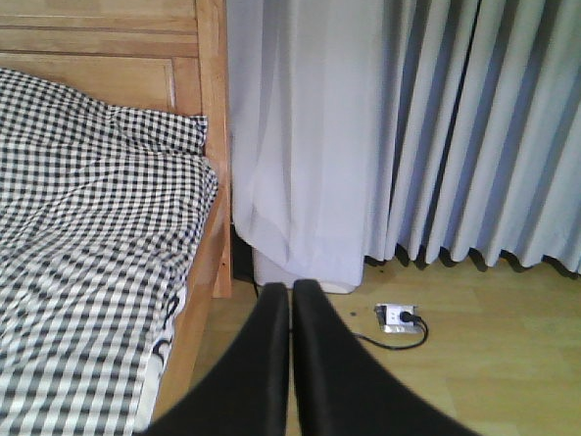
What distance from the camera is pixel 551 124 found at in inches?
57.83

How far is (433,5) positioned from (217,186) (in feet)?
2.419

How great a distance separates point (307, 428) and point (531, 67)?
1.538 meters

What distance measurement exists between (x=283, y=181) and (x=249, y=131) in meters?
0.170

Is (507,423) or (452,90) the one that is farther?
(452,90)

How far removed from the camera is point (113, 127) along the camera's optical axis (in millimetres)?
1150

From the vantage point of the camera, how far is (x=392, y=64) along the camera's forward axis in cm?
133.9

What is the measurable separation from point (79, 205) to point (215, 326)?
609 mm

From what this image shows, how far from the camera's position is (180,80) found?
1186 mm

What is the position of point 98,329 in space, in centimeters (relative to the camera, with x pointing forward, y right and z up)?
(62.6, -24.4, -14.1)

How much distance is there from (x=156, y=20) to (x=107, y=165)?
365mm

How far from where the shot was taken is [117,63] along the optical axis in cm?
116.4

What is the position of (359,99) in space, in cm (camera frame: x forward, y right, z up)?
(129.1, 18.4, 31.8)

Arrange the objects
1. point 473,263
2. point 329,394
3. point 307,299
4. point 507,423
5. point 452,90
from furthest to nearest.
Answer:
point 473,263, point 452,90, point 507,423, point 307,299, point 329,394

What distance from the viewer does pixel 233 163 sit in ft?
4.475

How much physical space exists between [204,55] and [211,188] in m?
0.320

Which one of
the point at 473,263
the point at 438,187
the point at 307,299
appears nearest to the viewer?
the point at 307,299

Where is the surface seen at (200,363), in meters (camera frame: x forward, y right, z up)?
(1.313, -0.239, -0.387)

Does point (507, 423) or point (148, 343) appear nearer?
point (148, 343)

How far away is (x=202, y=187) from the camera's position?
1.069 metres

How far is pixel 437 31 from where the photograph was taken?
1.301 metres

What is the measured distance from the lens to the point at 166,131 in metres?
1.192
